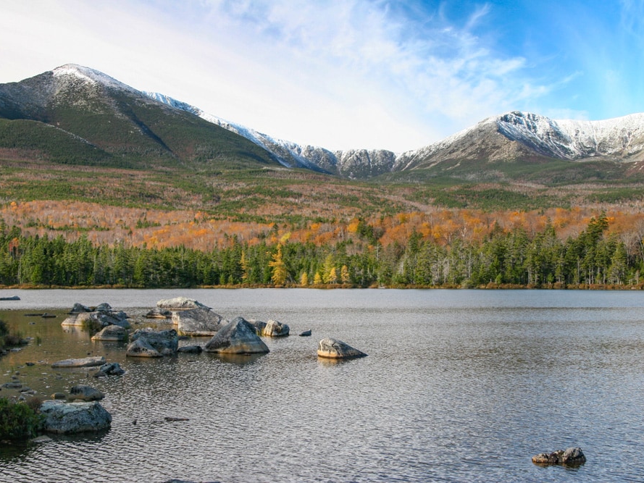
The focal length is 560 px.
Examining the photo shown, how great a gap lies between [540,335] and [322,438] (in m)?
37.0

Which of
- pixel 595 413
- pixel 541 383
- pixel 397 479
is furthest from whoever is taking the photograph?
pixel 541 383

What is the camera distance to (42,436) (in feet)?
72.2

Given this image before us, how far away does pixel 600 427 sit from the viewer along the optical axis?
23459 millimetres

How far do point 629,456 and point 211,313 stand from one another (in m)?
43.4

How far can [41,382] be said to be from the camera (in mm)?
30729

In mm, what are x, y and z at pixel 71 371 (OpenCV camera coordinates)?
(-15818, 8198, 35122)

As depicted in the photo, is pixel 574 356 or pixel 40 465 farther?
pixel 574 356

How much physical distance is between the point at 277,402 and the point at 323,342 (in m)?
14.0

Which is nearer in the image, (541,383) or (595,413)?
(595,413)

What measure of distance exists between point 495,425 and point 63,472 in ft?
55.3

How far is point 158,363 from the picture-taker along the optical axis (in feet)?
127

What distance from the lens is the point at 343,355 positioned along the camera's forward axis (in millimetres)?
40613

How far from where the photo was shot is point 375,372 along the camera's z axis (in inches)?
1388

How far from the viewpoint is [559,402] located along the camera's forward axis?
2761 centimetres

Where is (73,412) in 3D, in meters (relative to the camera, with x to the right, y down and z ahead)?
(-10.30, 7.09, 23.06)

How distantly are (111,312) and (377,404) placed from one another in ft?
147

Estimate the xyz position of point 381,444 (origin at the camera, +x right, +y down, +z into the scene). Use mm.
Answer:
(2310, 7894, 21562)

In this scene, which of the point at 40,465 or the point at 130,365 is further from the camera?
the point at 130,365

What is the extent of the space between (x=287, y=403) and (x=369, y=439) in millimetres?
6598

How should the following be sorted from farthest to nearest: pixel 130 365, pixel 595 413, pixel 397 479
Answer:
pixel 130 365 → pixel 595 413 → pixel 397 479

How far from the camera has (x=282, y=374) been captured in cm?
3473

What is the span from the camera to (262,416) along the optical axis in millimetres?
25388
